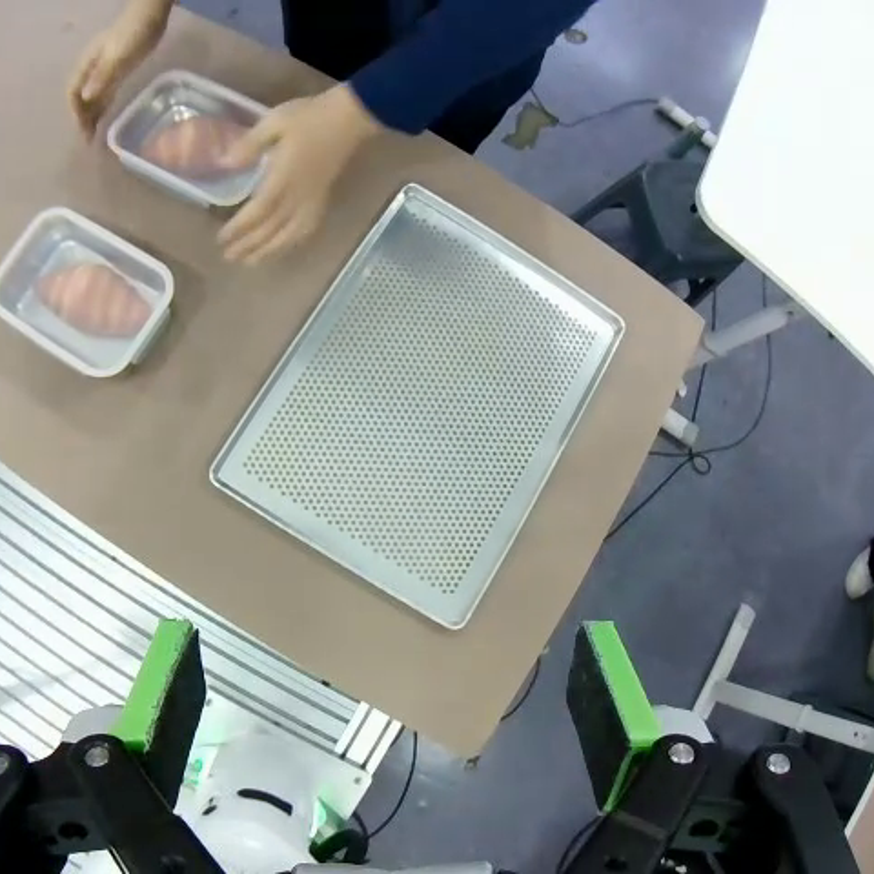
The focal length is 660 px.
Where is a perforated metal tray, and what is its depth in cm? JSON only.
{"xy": [403, 437], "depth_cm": 69.1}
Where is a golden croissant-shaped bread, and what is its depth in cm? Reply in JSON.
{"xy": [95, 299], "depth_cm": 62.6}
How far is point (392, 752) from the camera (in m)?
1.506
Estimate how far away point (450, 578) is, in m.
0.679
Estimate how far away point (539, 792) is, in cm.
154.9
